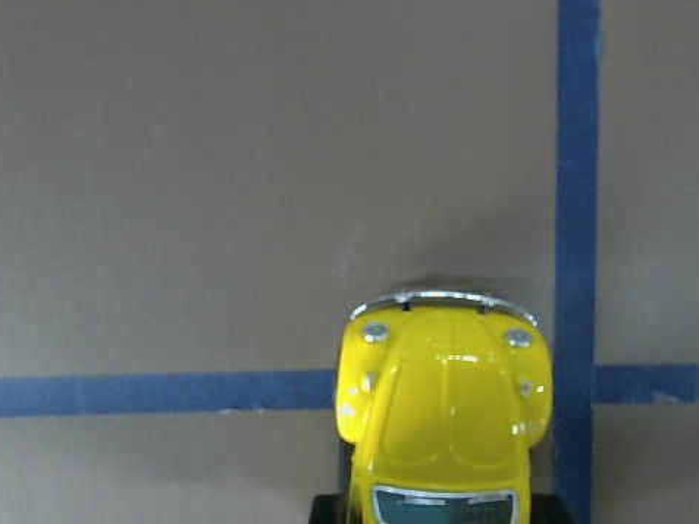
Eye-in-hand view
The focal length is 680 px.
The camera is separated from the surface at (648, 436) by 0.17m.
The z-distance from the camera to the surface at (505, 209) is 0.16m.
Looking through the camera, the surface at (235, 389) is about 0.17m away.
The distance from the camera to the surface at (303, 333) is 0.17m.
